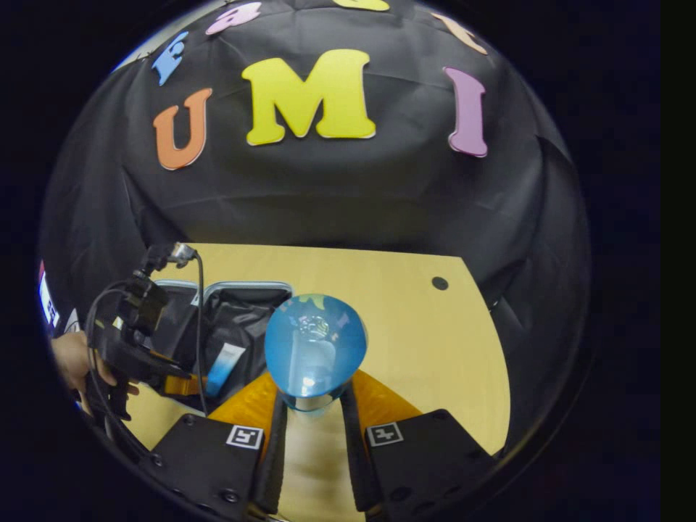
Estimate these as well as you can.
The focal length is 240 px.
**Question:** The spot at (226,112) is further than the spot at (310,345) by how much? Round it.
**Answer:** 40 centimeters

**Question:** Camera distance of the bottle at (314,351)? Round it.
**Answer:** 7 centimeters

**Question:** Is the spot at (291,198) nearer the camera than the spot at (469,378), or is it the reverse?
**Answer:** the spot at (469,378)

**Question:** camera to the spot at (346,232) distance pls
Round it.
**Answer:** 73 centimeters

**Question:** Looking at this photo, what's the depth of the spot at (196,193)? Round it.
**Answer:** 65 centimeters

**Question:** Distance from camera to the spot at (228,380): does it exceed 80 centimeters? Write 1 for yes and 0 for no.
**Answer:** 0

